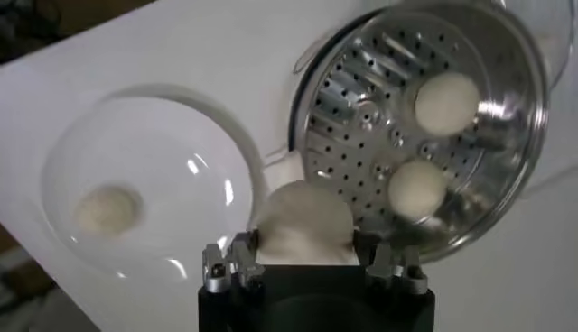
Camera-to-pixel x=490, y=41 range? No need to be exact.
0.34 meters.
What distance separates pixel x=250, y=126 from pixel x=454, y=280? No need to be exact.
0.60 meters.
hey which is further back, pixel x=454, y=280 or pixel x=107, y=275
Pixel x=454, y=280.
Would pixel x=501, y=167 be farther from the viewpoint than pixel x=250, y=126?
No.
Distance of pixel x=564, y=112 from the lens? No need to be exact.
0.61 meters.
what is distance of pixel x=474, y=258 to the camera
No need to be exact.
0.69 meters.
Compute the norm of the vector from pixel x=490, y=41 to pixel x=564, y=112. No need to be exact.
0.43 meters.
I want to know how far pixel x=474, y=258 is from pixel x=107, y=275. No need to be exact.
0.77 meters.
